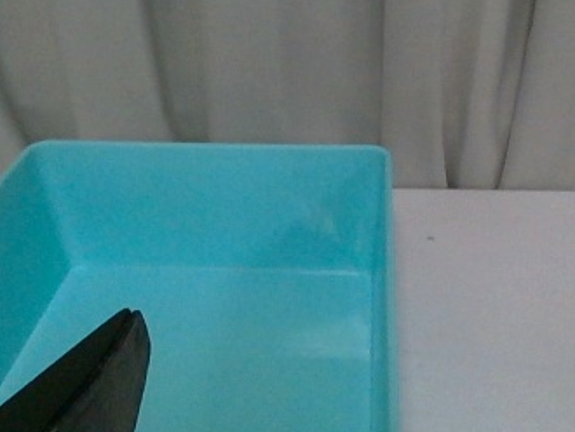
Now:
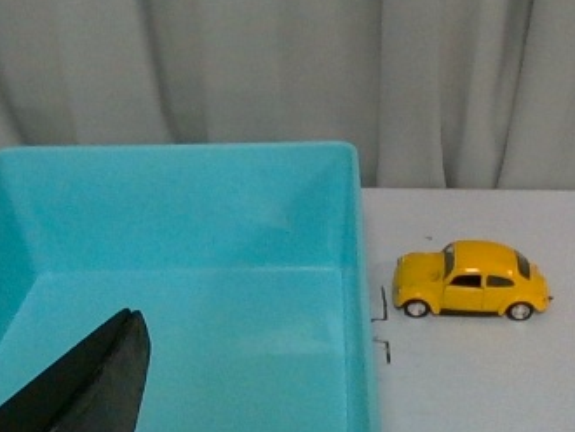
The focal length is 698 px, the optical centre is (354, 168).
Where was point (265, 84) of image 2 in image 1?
[268, 83]
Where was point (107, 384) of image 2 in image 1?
on the gripper
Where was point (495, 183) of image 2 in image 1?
[497, 184]
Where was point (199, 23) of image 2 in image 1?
[202, 22]
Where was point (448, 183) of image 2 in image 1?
[450, 184]
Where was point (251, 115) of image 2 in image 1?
[253, 115]
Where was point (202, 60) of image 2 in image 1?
[205, 59]
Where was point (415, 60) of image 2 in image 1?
[418, 60]
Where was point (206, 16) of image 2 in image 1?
[209, 15]
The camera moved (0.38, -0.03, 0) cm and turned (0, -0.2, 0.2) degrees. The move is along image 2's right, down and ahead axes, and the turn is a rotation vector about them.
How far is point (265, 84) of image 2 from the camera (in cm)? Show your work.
Same point in image 1: (268, 83)
Lens distortion: small
Corrected for the turn = (268, 83) rotated by (0, 0.2, -0.2) degrees = (270, 83)
Parallax in x = 270 - 265 = 5 px, too small to triangulate
Depth ≈ 54.0 cm
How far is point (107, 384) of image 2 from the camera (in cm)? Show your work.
Same point in image 1: it moves with the camera, so can't triangulate
Depth ≈ 8.5 cm
